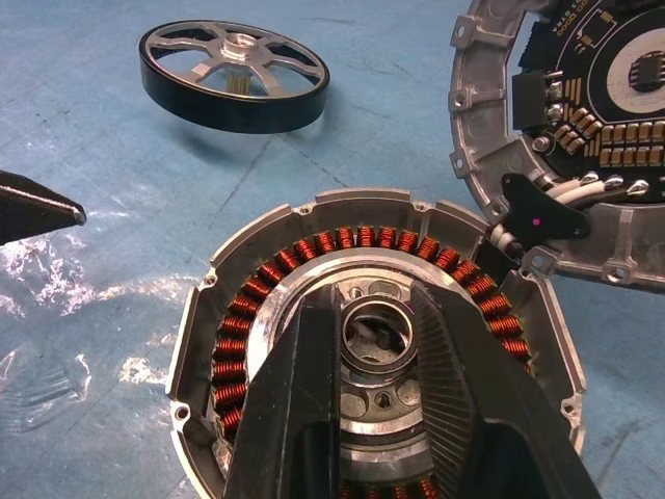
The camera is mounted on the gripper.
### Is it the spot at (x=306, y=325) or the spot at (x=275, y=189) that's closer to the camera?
The spot at (x=306, y=325).

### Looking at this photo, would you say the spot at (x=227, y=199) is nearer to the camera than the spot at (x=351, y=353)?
Nope.

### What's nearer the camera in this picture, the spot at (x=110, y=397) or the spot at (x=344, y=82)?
The spot at (x=110, y=397).

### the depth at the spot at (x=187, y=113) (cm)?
Around 16.9 cm.

